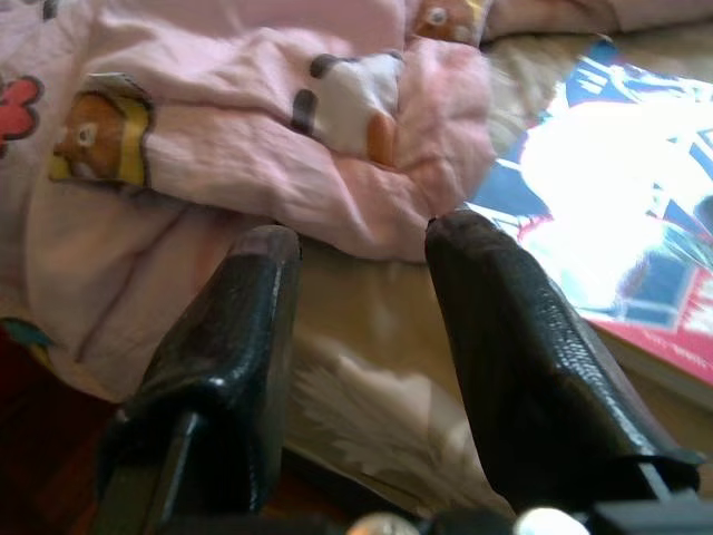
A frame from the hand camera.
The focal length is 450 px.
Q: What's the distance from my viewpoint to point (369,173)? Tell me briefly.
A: Its depth is about 18 cm.
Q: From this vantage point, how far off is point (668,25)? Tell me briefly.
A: Estimated at 30 cm.
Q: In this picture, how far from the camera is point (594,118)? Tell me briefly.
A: Roughly 24 cm.
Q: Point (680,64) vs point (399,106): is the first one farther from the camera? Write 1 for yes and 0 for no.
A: 1
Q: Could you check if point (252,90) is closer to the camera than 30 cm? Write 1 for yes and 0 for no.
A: 1
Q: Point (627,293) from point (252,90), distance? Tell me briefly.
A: Best guess: 17 cm.
